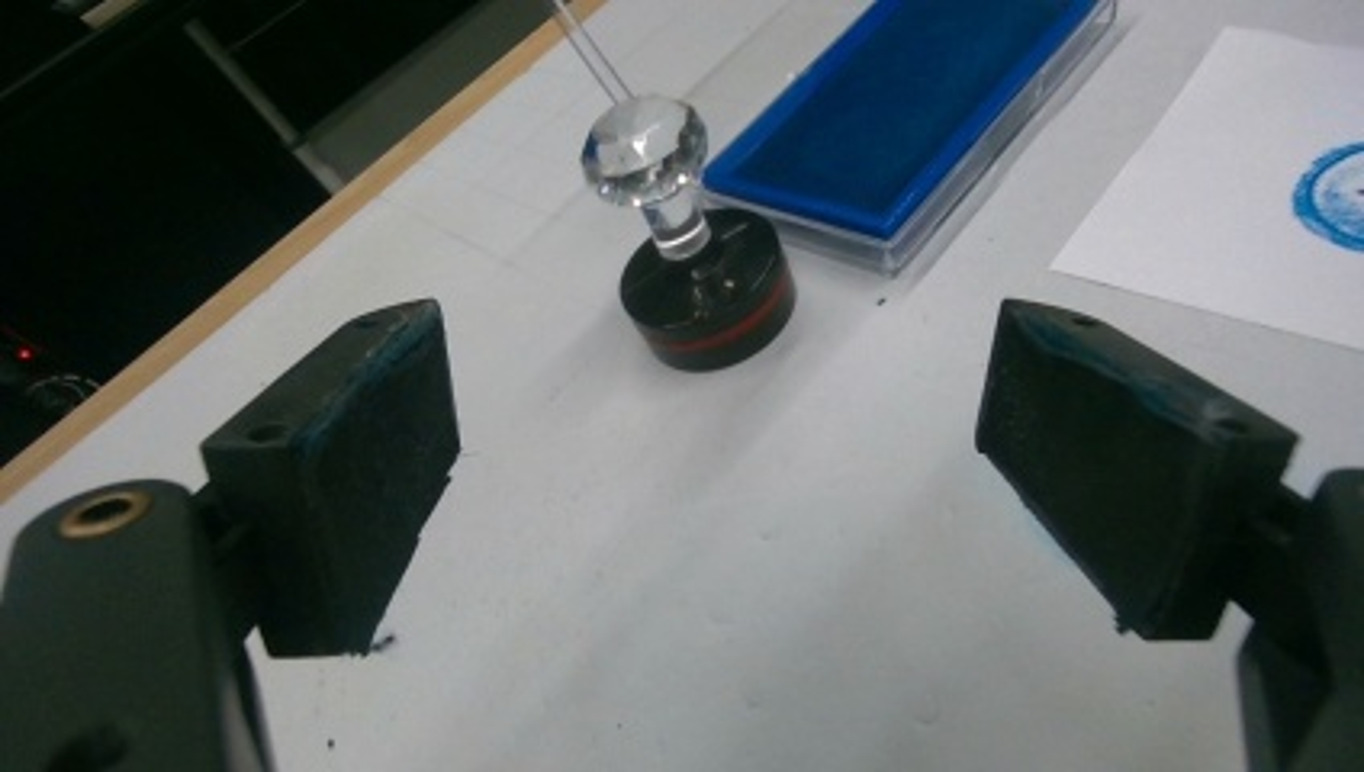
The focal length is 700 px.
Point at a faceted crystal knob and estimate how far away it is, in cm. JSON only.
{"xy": [645, 139], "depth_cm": 18.2}
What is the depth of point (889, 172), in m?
0.223
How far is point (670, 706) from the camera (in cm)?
16.0
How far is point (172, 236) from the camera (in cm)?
146.2
